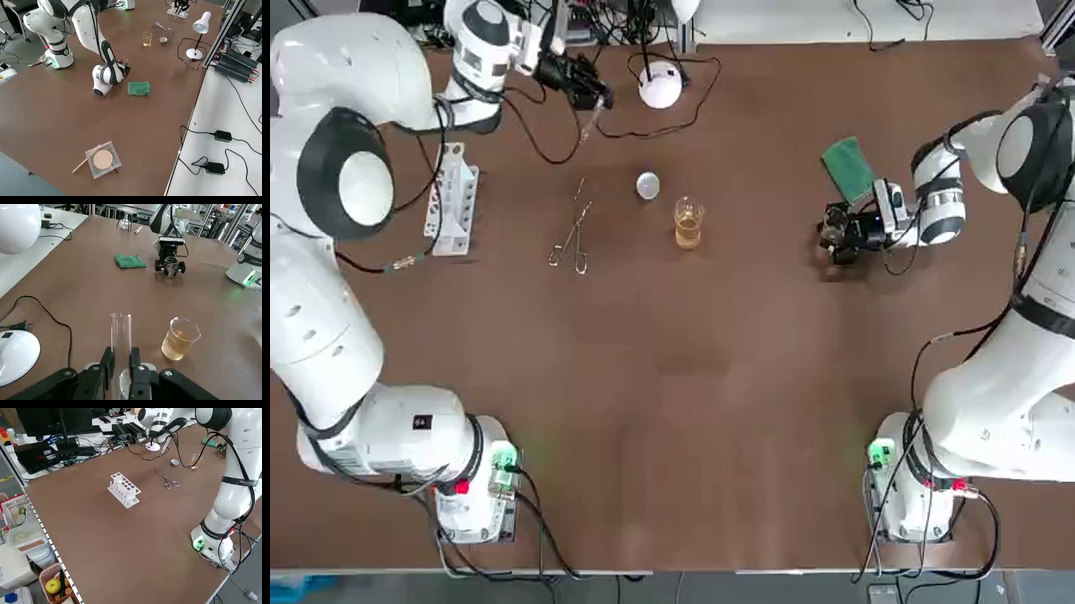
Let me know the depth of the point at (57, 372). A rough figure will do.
about 104 mm

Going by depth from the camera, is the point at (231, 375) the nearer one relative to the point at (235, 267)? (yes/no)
yes

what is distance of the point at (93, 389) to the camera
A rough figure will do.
about 83 mm

